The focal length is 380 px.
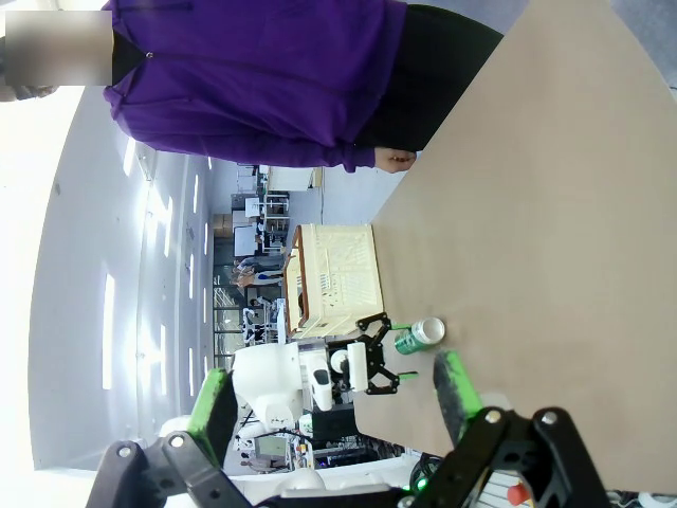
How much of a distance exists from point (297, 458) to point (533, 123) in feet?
10.373

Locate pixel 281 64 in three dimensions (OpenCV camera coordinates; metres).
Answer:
(-0.098, -0.336, 0.589)

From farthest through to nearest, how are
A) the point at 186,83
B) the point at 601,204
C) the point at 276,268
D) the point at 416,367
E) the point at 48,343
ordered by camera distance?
the point at 276,268, the point at 48,343, the point at 416,367, the point at 186,83, the point at 601,204

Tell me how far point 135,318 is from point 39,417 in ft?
5.596

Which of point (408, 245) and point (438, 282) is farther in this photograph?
point (408, 245)

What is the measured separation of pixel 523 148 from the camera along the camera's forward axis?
0.460m

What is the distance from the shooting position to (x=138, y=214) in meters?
3.727

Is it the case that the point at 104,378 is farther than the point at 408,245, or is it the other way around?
the point at 104,378

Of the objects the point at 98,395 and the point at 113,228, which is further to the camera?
the point at 113,228

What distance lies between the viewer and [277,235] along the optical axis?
501.0 centimetres

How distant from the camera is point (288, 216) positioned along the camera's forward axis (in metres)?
5.081

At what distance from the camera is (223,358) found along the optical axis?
4658 mm

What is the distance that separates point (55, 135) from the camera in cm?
222.6

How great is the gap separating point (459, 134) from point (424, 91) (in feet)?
0.517

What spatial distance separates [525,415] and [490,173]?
0.354 meters

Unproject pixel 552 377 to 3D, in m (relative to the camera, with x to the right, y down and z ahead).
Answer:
(0.261, 0.141, 0.403)

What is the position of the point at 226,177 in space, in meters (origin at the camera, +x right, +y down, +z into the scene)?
(-1.509, -1.132, 4.917)

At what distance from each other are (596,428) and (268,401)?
0.523m

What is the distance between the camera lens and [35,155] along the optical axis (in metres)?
2.034

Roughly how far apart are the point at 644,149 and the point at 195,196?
5.059 metres

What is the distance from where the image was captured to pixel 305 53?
22.99 inches

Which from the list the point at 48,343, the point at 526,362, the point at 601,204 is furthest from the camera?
the point at 48,343

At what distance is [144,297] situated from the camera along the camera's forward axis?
3703 millimetres
